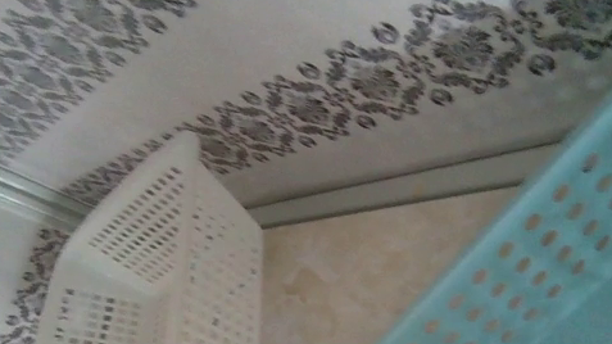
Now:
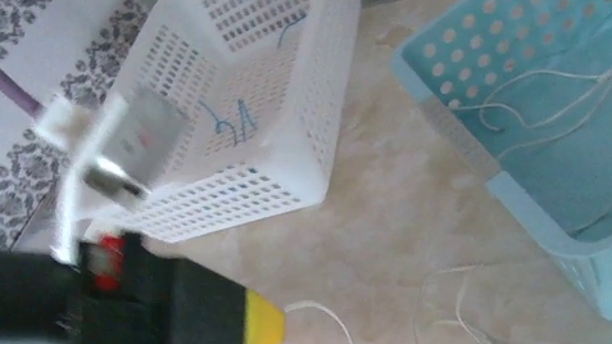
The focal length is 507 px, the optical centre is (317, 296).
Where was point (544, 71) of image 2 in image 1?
out of view
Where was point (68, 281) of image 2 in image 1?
out of view
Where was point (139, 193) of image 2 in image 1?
moved
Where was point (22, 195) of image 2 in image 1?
out of view
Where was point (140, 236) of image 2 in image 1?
moved
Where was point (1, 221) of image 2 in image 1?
out of view
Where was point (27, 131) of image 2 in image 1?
out of view
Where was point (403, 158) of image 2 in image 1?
out of view
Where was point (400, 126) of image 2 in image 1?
out of view
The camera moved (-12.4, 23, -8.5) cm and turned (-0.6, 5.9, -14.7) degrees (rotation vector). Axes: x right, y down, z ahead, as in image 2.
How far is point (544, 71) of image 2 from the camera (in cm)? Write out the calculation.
In image 1: out of view, so can't triangulate
Estimated depth ≈ 35.6 cm
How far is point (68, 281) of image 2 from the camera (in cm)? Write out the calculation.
In image 1: out of view, so can't triangulate
Estimated depth ≈ 18.3 cm
